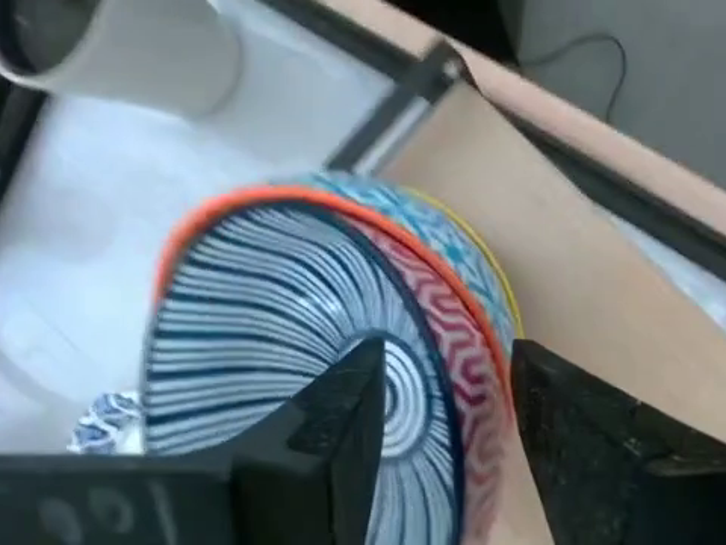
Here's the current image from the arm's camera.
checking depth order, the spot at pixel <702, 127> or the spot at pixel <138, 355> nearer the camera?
The spot at pixel <138, 355>
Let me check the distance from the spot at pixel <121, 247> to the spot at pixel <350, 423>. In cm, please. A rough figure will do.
Approx. 48 cm
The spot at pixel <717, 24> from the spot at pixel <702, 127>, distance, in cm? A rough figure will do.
Approx. 22 cm
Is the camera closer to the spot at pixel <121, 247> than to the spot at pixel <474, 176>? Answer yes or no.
No
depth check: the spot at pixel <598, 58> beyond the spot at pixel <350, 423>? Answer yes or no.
Yes
